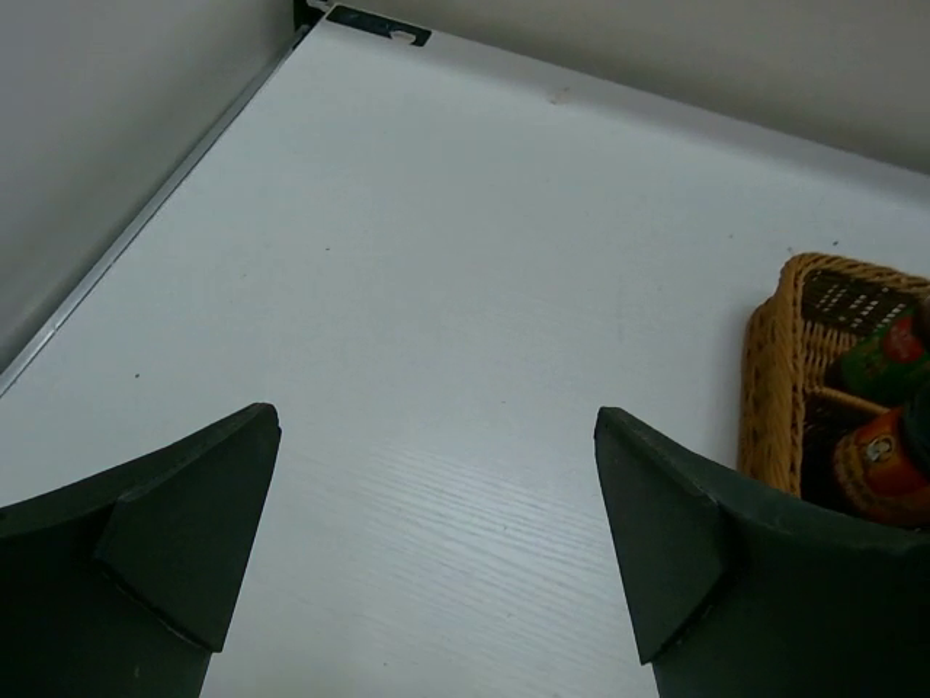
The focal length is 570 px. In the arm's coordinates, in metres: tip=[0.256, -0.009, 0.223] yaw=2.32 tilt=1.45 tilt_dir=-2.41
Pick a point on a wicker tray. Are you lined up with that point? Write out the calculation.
Wicker tray: pixel (831, 301)
Spot straight below the gripper: (390, 579)
Offset right in the image ≈ 0.320 m
Offset up in the image ≈ 0.200 m
Image right, in the arm's axes = (cos(yaw), sin(yaw)) = (cos(2.32), sin(2.32)) = (-0.681, 0.732)
Image up, in the arm's axes = (-sin(yaw), cos(yaw)) = (-0.732, -0.681)
Move = offset right × image right + offset up × image up = 0.320 × (-0.681, 0.732) + 0.200 × (-0.732, -0.681) = (-0.364, 0.098) m
Goal = tip + move = (0.256, -0.009) + (-0.364, 0.098) = (-0.108, 0.089) m
Distance to move = √((-0.364)² + 0.098²) = 0.377 m
Lined up (within 0.02 m)? 0.377 ≥ 0.02, so no
